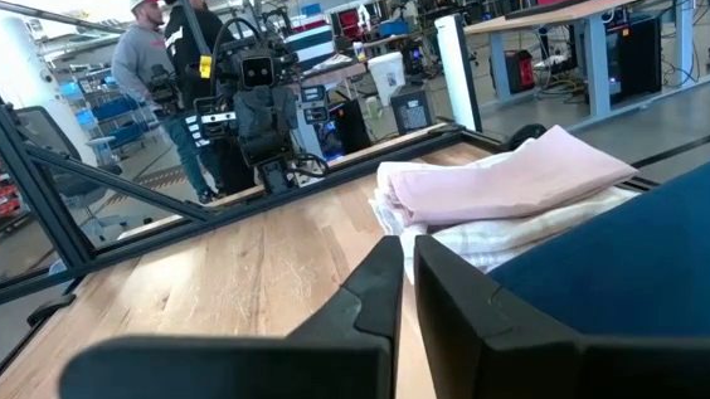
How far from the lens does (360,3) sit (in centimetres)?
412.5

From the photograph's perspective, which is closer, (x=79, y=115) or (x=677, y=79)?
(x=677, y=79)

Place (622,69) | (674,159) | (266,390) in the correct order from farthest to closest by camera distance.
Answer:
(622,69) > (674,159) > (266,390)

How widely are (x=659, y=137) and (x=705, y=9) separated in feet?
5.920

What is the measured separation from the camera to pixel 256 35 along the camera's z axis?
59.6 cm

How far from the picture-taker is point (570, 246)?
7.63 inches

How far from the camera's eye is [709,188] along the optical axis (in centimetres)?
20.3

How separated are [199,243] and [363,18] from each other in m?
3.990

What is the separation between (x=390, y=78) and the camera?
12.347 feet

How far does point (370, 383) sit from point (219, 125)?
1.919 feet

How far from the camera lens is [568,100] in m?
3.080

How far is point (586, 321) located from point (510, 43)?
4.400 metres

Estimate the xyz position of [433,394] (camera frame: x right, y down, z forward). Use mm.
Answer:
(54, 132, 276)

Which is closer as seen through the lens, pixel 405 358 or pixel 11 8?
pixel 405 358

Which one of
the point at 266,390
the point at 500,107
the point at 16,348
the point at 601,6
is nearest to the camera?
the point at 266,390

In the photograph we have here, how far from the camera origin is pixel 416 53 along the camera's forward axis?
13.767 feet

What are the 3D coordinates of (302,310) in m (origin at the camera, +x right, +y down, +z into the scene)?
(-0.052, 0.111, 0.413)

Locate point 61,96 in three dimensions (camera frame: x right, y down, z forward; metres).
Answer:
(-2.685, -0.947, 3.761)

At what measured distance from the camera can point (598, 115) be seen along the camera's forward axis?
264.2cm

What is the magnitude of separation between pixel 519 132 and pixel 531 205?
0.935 ft

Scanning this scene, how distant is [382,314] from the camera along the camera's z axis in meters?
0.065

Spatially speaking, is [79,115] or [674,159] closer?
[674,159]

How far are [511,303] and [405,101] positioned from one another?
2935 millimetres
